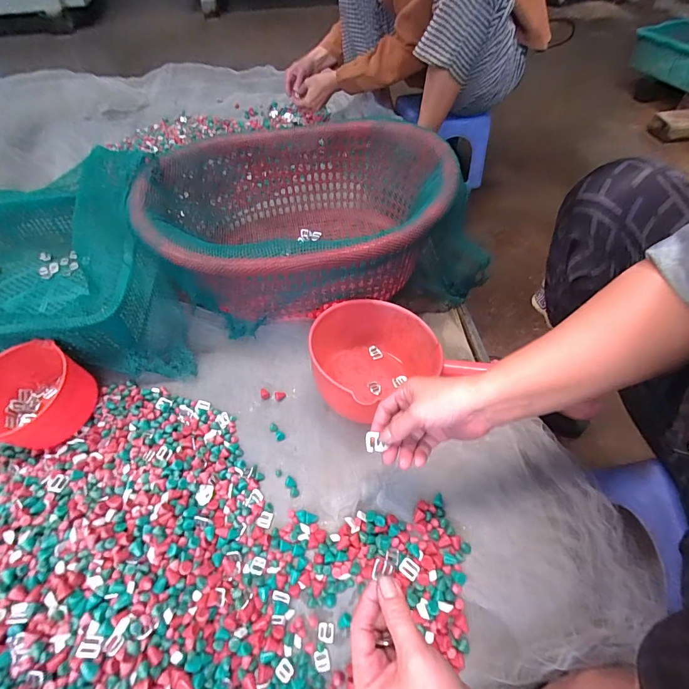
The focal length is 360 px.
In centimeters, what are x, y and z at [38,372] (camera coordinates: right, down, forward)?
(-48.7, 4.5, 57.6)

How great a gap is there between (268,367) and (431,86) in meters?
0.677

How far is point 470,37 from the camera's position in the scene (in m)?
0.665

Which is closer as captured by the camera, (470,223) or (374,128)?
(374,128)

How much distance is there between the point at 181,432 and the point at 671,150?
1801 mm

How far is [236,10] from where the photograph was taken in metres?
2.131

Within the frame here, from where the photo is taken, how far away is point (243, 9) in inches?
83.49

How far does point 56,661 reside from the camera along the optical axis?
358 millimetres

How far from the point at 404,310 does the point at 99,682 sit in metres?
0.554

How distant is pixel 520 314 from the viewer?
2.822 feet

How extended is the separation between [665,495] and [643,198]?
34.1cm

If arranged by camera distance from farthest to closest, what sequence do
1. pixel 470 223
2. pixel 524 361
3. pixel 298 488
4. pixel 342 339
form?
pixel 470 223 → pixel 342 339 → pixel 298 488 → pixel 524 361

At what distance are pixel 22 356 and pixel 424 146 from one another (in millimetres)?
748

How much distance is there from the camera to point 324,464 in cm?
52.3

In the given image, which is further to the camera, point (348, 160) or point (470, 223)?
point (470, 223)

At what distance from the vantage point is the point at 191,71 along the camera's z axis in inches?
46.97

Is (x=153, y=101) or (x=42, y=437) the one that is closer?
(x=42, y=437)

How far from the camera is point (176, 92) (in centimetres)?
121.3

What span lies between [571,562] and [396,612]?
25.6cm

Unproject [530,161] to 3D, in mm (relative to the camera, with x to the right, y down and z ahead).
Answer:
(660, -647, 1281)

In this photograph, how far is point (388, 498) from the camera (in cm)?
48.2

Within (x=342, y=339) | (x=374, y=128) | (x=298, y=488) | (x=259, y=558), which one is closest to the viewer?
(x=259, y=558)

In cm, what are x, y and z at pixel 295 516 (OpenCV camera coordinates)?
(-6.6, 23.1, 48.5)
